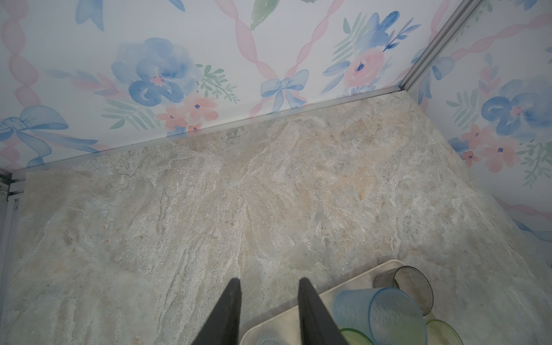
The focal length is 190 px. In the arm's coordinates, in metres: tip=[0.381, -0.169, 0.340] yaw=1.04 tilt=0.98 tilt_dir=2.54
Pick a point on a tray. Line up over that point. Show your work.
Tray: at (282, 325)
Where the gripper would land: (253, 288)
Offset right in the image ≈ 0.056 m
Offset up in the image ≈ -0.056 m
Image right, in the arm's axes = (cos(yaw), sin(yaw)) = (cos(1.04), sin(1.04)) = (0.506, 0.862)
Image up, in the arm's axes = (-sin(yaw), cos(yaw)) = (-0.862, 0.506)
Move = offset right · image right + offset up · image up = 0.056 · (0.506, 0.862) + (-0.056) · (-0.862, 0.506) = (0.077, 0.020) m
New position = tip + move = (0.381, -0.169) + (0.077, 0.020) = (0.458, -0.149) m
Distance to move = √(0.077² + 0.020²) = 0.080 m
Already lined up (within 0.02 m)? 0.080 ≥ 0.02, so no
